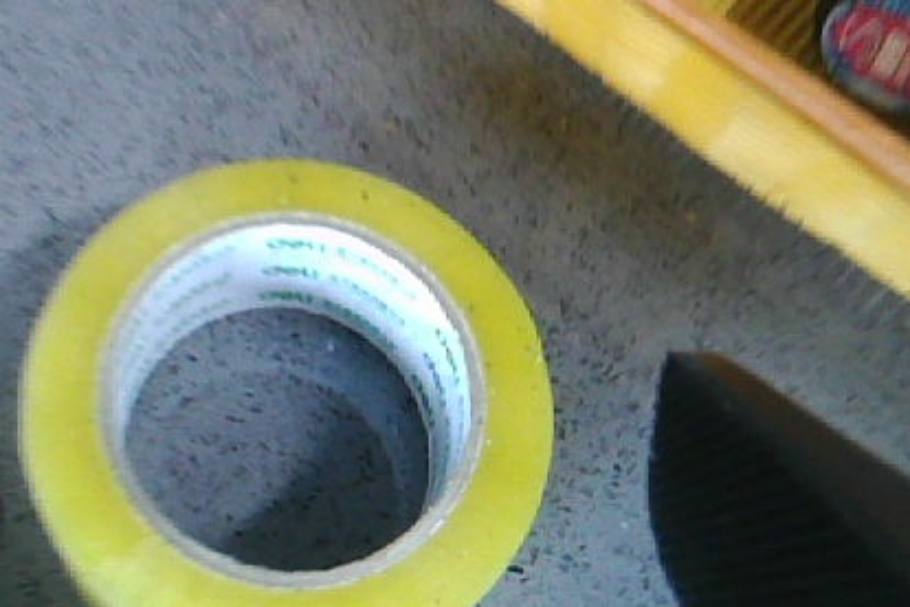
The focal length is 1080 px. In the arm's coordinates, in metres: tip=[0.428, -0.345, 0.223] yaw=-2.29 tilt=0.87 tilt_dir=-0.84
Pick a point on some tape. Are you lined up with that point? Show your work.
Tape: at (343, 245)
Where the gripper would land if it went straight down: (257, 590)
Gap right in the image ≈ 0.016 m
Gap up in the image ≈ 0.077 m
Image right, in the arm's axes = (cos(yaw), sin(yaw)) = (cos(-2.29), sin(-2.29)) = (-0.659, -0.752)
Image up, in the arm's axes = (-sin(yaw), cos(yaw)) = (0.752, -0.659)
Move = gap right · image right + gap up · image up = 0.016 · (-0.659, -0.752) + 0.077 · (0.752, -0.659) = (0.047, -0.063) m
New position = tip + move = (0.428, -0.345) + (0.047, -0.063) = (0.475, -0.408) m
Length of the move = √(0.047² + (-0.063)²) = 0.079 m
Lined up (within 0.02 m)? 0.079 ≥ 0.02, so no
